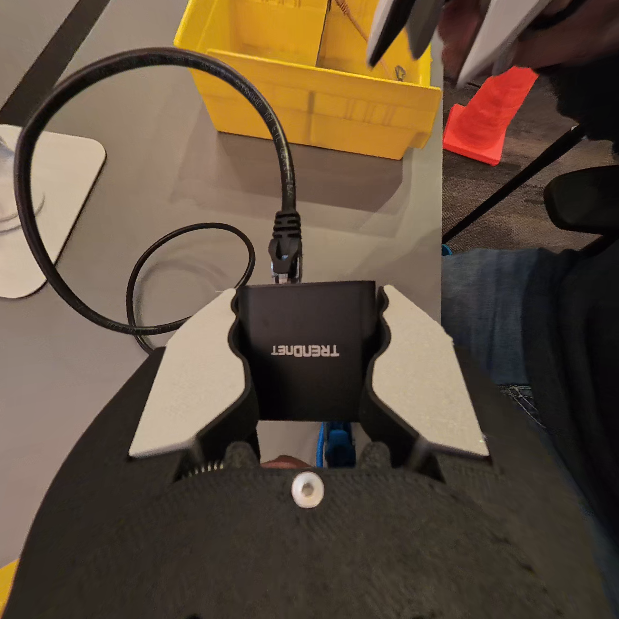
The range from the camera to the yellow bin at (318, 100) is 30 cm.
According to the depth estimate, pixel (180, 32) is 27 cm from the camera.
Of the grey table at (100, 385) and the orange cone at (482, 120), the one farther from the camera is the orange cone.
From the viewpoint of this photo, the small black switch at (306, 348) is 9 cm away.
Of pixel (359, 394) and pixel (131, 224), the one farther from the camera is pixel (131, 224).
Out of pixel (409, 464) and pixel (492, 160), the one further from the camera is pixel (492, 160).
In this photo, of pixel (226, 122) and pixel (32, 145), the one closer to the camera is pixel (32, 145).
